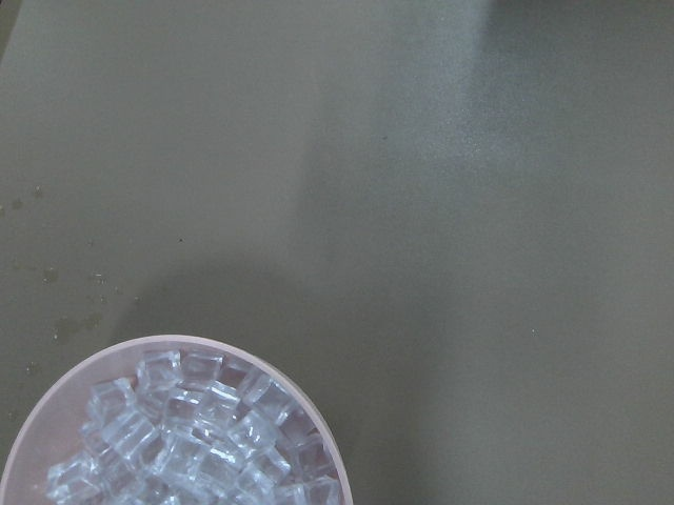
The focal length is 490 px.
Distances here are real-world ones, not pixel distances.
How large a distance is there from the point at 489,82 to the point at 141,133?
0.892ft

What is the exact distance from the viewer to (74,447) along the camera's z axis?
11.98 inches

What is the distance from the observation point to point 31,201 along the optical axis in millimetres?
399

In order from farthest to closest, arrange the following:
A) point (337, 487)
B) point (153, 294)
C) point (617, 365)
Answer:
point (153, 294), point (617, 365), point (337, 487)

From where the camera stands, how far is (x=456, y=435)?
1.083 ft

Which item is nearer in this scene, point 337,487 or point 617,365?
point 337,487

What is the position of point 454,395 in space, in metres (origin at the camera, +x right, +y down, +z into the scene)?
(0.079, 0.099, 0.333)

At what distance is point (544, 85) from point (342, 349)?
0.239 m

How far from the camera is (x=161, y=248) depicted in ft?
1.236

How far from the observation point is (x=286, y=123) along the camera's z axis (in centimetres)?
37.5

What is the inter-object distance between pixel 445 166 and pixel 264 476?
0.783 feet

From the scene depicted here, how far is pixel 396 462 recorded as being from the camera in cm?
33.3

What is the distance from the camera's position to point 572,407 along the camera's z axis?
322 millimetres

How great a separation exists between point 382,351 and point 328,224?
0.100 meters

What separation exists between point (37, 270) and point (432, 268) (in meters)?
0.312

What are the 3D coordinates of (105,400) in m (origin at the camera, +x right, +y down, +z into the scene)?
(-0.145, 0.093, 0.302)

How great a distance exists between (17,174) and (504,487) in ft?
1.458

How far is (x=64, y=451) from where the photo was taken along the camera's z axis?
30.1cm

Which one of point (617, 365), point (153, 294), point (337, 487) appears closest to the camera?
point (337, 487)

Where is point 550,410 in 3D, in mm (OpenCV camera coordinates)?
(141, 106, 323)

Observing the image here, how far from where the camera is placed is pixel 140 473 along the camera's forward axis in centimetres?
29.8

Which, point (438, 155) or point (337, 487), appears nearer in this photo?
point (337, 487)
